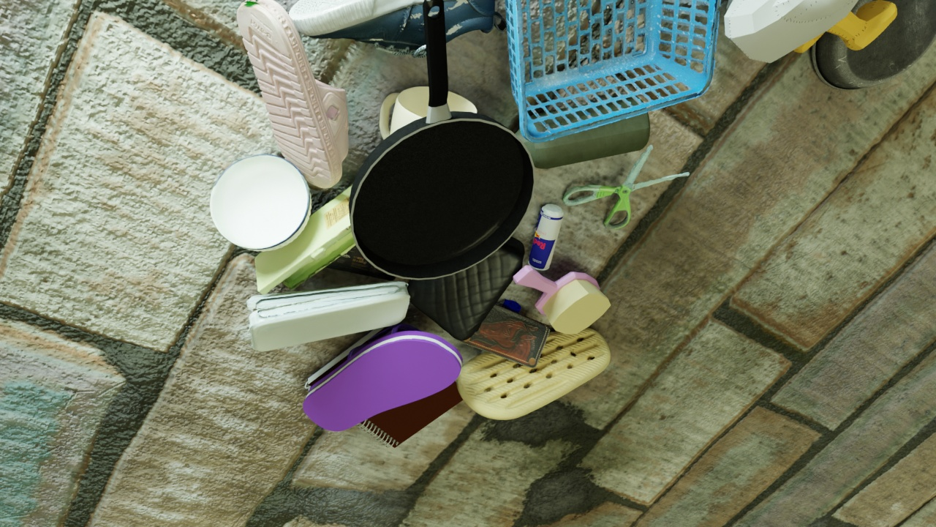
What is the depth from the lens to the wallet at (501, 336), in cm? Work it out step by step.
Edge pixels: (480, 324), (542, 348)
Physical size across the line of sight ≈ 10.0 cm
Apparent size = sqrt((542 - 480)^2 + (348 - 324)^2) = 66 px
Focal length ≈ 670 px
Depth = focal length * physical size / apparent size = 670 * 10.0 / 66 = 101.5 cm
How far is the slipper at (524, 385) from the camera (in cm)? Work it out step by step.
Edge pixels: (461, 397), (610, 353)
Physical size across the line of sight ≈ 24.3 cm
Apparent size = sqrt((610 - 461)^2 + (397 - 353)^2) = 155 px
Depth = focal length * physical size / apparent size = 670 * 24.3 / 155 = 105.0 cm
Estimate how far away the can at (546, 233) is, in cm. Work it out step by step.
Edge pixels: (553, 203), (537, 270)
Physical size across the line of sight ≈ 9.8 cm
Apparent size = sqrt((553 - 537)^2 + (270 - 203)^2) = 69 px
Depth = focal length * physical size / apparent size = 670 * 9.8 / 69 = 95.2 cm
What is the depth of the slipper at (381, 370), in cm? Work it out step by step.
Edge pixels: (302, 409), (455, 347)
Physical size across the line of sight ≈ 24.2 cm
Apparent size = sqrt((455 - 302)^2 + (409 - 347)^2) = 165 px
Depth = focal length * physical size / apparent size = 670 * 24.2 / 165 = 98.3 cm
